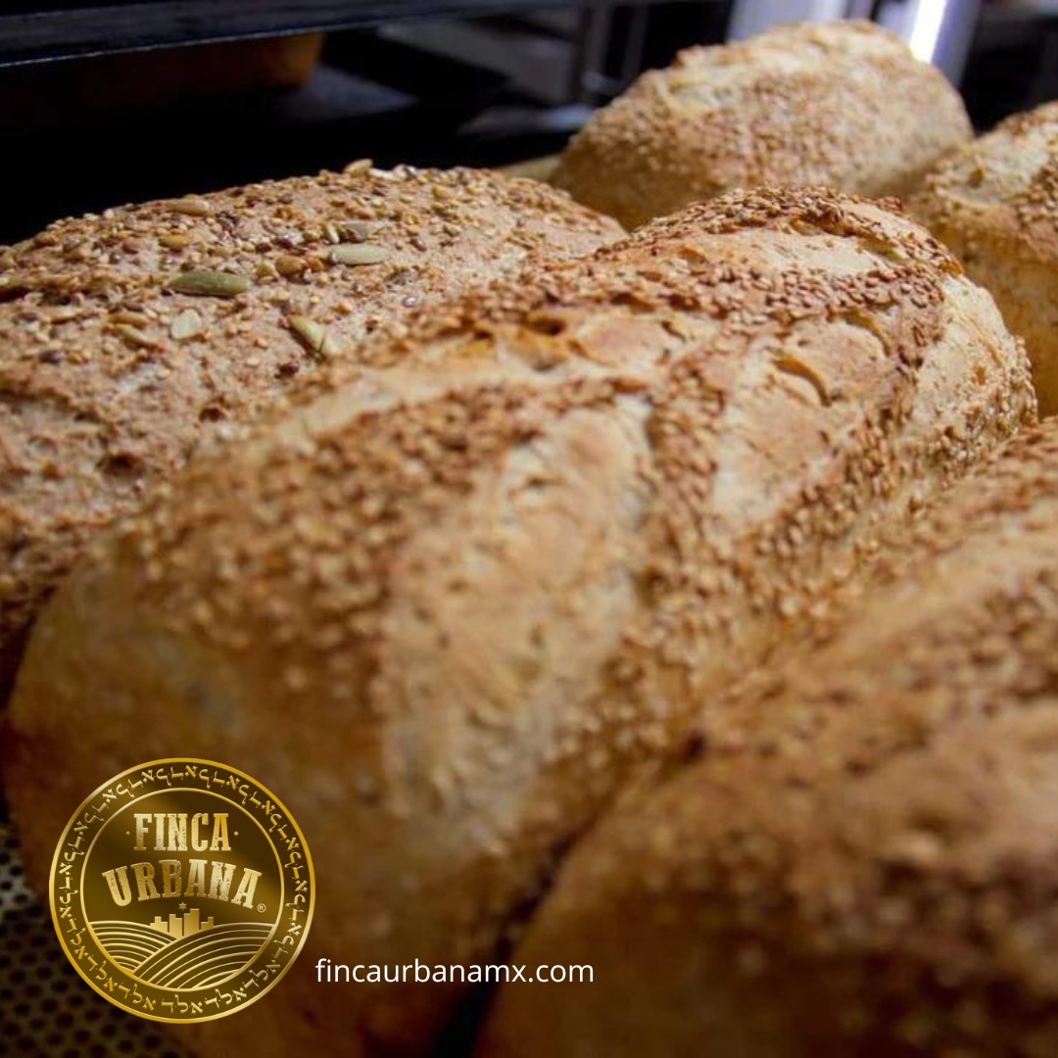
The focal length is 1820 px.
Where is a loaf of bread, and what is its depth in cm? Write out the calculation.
Position in the image: (766, 123)
Edges: (559, 162), (953, 92)
Apparent size = √((953 − 559)² + (162 − 92)²) = 400 px
Actual size ≈ 13.0 cm
Depth = focal length × actual size / apparent size = 1820 × 13.0 / 400 = 59.1 cm
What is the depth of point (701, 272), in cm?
38.3
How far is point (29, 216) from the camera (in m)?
0.528
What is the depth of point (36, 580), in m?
0.357
